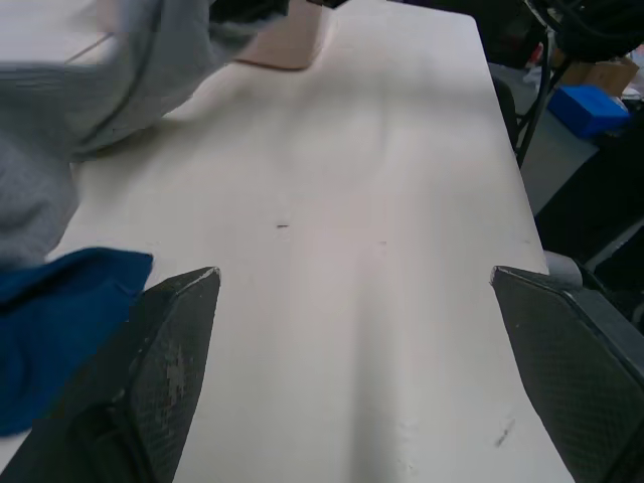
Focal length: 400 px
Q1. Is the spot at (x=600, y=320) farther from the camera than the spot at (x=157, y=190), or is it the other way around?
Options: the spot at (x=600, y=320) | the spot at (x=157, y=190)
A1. the spot at (x=157, y=190)

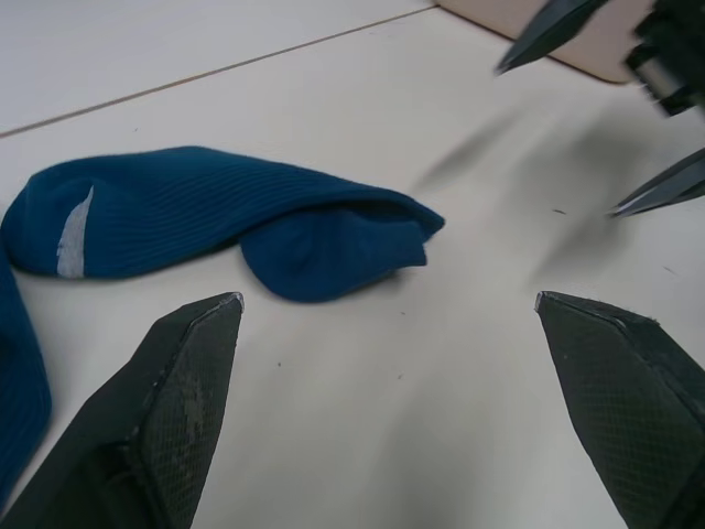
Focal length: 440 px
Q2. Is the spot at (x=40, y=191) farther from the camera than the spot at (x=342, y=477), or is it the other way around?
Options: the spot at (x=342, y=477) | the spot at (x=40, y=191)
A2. the spot at (x=40, y=191)

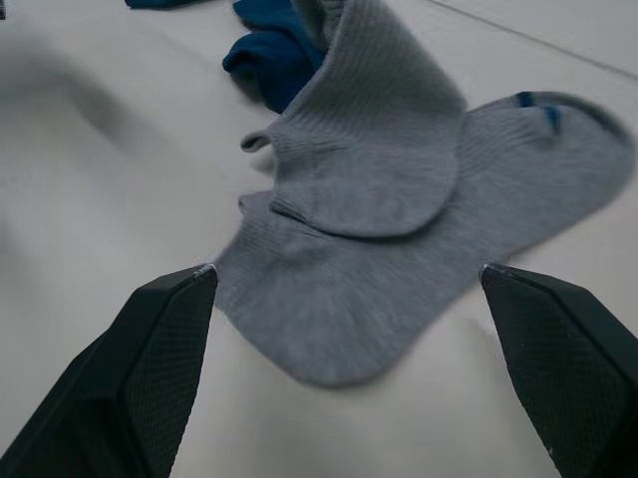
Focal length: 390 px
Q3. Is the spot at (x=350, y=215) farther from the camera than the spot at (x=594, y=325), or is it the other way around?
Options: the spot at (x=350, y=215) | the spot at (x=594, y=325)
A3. the spot at (x=350, y=215)

